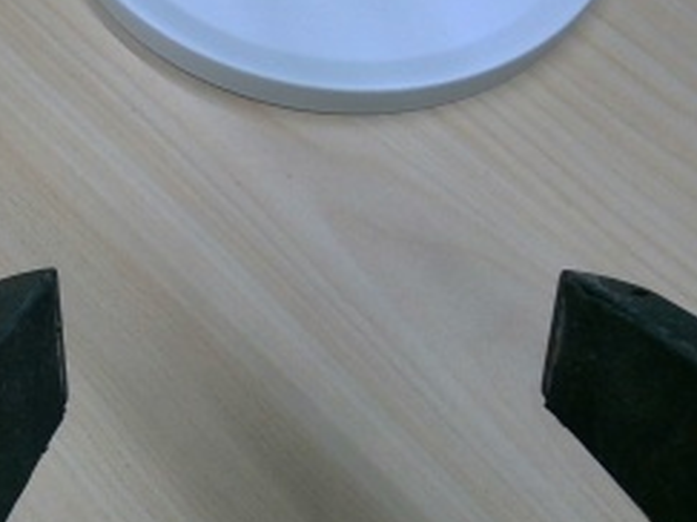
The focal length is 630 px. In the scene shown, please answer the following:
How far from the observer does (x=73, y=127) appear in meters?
0.187

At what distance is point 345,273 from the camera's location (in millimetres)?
189

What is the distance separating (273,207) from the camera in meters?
0.191

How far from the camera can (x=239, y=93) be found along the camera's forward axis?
19.9cm

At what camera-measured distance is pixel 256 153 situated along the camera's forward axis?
19.6 cm

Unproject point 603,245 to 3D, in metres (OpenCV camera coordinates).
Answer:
(0.078, -0.005, 0.208)

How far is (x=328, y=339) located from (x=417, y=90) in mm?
84

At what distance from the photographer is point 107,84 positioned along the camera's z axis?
0.635 feet

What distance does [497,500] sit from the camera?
0.176 metres

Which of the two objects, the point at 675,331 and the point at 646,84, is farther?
the point at 646,84

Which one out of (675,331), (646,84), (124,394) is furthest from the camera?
(646,84)

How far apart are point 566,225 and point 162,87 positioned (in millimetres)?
136

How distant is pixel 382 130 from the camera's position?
8.13 inches

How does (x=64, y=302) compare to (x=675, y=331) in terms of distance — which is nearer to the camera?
(x=675, y=331)

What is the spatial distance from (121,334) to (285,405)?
0.050 m

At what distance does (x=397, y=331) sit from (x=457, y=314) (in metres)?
0.019

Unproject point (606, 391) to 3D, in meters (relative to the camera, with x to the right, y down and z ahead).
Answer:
(0.036, 0.018, 0.094)

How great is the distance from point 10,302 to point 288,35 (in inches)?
5.77

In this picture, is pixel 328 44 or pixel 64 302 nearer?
pixel 64 302

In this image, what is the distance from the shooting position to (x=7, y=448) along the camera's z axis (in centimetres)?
7.2

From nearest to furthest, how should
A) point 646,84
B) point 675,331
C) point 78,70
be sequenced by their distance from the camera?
point 675,331
point 78,70
point 646,84

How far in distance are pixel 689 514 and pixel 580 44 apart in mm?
189

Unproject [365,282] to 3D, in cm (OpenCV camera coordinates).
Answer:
(0.4, 0.6, 18.9)
